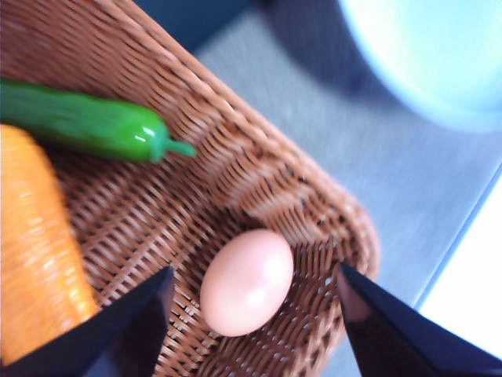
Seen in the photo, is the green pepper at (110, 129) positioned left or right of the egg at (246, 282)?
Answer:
Left.
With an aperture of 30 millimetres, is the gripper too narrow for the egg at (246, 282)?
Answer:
Yep.
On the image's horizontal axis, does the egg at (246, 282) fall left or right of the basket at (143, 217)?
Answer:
Right.
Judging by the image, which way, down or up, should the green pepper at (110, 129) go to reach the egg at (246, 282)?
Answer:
Down.
